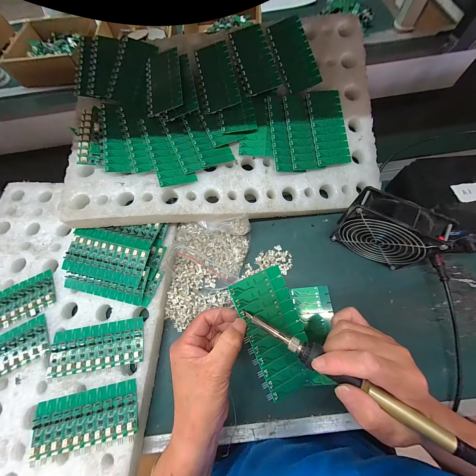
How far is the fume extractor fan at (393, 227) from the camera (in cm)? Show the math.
Edges: (347, 209), (445, 250)
Real span ≈ 16.8 cm
Span in pixels = √((445 − 347)² + (250 − 209)²) = 106 px
Focal length ≈ 210 px
Depth = focal length × real span / span in pixels = 210 × 16.8 / 106 = 33.3 cm
